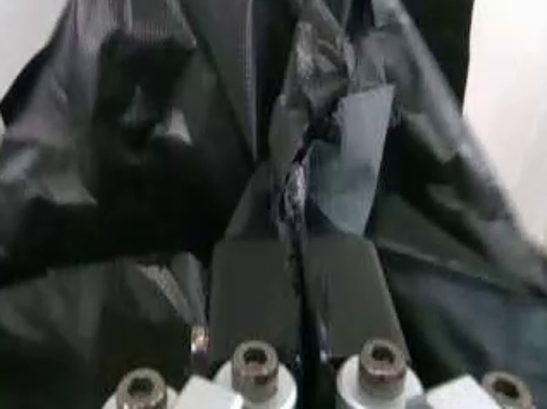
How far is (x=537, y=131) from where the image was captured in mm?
615

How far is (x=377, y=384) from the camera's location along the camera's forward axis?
90mm

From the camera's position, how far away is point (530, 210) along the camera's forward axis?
0.65 metres

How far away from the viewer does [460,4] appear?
1.334ft
